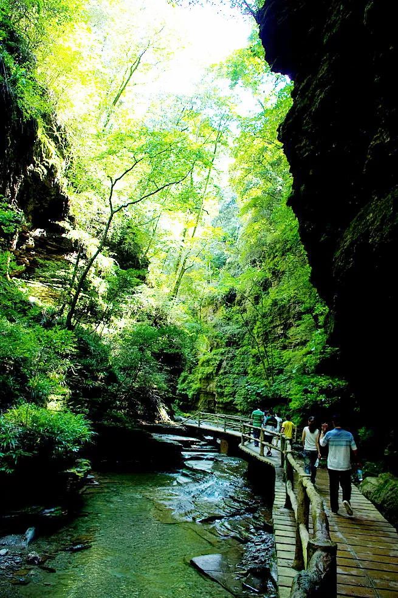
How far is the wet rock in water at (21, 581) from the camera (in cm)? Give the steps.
Endpoints: (11, 581), (29, 581)
True span ≈ 28.4 cm
Span in the image = 29 − 11 = 18 px
Focal length ≈ 330 px
Depth = focal length × true span / span in the image = 330 × 28.4 / 18 = 520.7 cm
